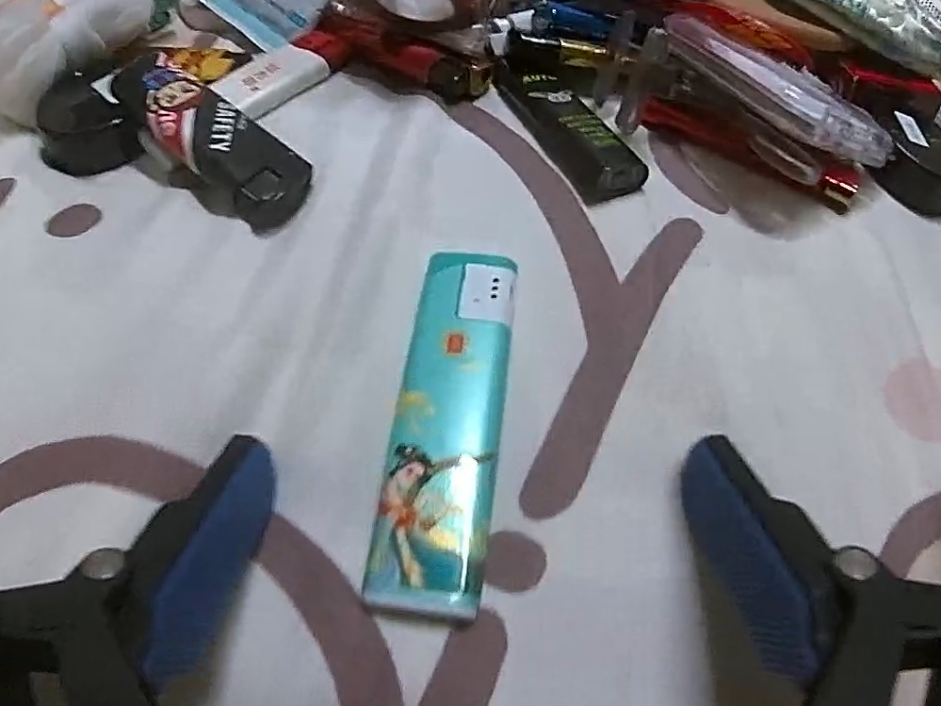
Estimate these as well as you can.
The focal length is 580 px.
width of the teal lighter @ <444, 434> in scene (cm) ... 2.1
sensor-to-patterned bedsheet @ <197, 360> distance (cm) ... 12.0
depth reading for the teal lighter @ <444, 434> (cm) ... 10.8
